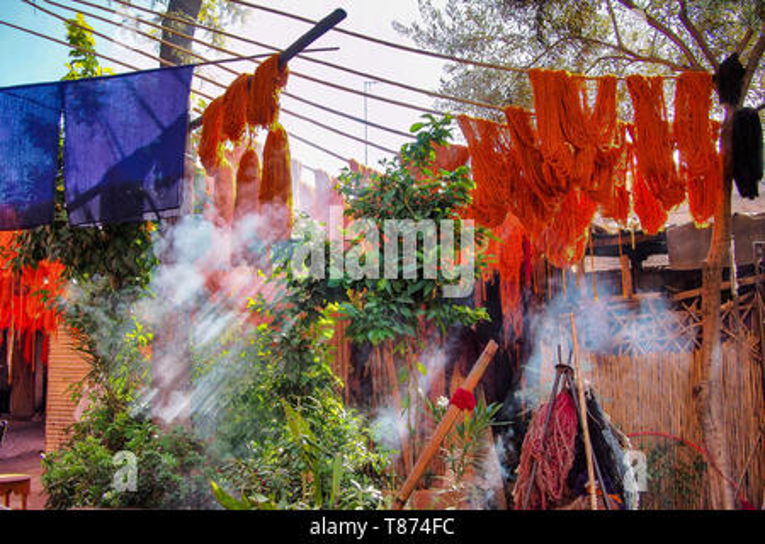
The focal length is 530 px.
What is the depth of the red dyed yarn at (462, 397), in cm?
323.4
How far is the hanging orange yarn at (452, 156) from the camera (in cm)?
460.2
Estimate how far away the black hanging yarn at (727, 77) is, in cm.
372.5
